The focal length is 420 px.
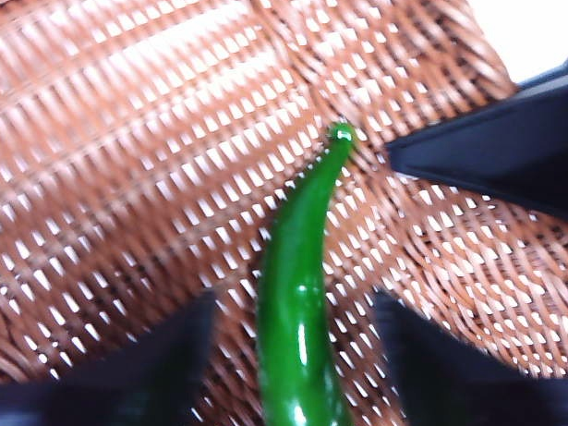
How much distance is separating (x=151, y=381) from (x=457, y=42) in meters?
0.102

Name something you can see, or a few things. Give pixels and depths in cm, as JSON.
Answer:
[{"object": "glossy green cucumber", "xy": [296, 364], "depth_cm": 9.0}]

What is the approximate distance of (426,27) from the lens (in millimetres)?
107

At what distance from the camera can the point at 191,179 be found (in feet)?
0.352

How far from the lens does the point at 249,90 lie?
0.360 ft

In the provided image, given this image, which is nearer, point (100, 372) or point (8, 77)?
point (100, 372)

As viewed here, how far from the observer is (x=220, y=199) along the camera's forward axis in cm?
10.9

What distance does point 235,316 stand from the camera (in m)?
0.107

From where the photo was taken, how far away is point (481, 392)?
0.180ft

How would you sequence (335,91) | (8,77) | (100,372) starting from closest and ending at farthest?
1. (100,372)
2. (8,77)
3. (335,91)

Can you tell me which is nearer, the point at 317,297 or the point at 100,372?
the point at 100,372

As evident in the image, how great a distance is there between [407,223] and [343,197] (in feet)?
0.071

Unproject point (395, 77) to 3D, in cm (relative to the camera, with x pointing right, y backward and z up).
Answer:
(3.1, -11.4, 3.7)

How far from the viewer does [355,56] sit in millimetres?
112

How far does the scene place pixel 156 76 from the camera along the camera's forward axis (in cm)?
10.3

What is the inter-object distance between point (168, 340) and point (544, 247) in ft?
0.357

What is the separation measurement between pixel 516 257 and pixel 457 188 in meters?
0.029

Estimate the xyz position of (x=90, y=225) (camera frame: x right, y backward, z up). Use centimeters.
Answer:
(-4.6, -10.2, -0.3)
